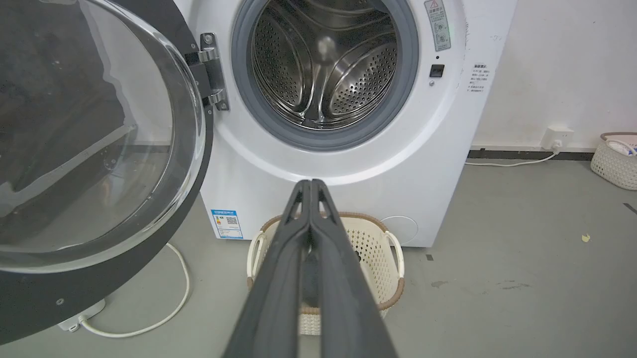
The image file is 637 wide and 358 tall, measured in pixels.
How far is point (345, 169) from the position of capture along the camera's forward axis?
0.554 m

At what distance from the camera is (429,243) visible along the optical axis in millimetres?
651

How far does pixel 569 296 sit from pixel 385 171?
558 millimetres

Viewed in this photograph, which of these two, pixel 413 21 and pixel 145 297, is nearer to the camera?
pixel 413 21

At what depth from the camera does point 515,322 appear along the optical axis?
51.7 cm

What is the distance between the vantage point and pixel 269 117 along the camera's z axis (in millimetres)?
505

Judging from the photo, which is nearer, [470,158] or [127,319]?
[127,319]

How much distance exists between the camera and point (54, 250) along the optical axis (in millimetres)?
242

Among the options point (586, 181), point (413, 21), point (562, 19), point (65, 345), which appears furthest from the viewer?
point (586, 181)

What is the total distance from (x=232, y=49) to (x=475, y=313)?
2.471ft

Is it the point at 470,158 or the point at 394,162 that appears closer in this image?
the point at 394,162

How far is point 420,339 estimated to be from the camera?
499 millimetres

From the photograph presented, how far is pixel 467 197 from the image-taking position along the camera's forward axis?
2.882 ft

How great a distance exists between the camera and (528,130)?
1002mm

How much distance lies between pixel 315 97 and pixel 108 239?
2.265 ft

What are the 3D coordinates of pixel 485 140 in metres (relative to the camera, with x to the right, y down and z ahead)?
(0.733, -0.141, 1.042)

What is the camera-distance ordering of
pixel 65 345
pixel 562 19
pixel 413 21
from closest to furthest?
pixel 413 21 → pixel 65 345 → pixel 562 19

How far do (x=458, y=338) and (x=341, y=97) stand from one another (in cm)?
72.4

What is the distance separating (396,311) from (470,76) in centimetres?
50.9

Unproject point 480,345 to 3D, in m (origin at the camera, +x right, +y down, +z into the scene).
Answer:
(0.338, 0.357, 0.484)

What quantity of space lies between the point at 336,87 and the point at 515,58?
67.7 centimetres

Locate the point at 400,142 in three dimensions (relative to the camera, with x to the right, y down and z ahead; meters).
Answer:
(0.174, -0.063, 0.509)

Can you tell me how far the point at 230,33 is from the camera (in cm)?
42.3
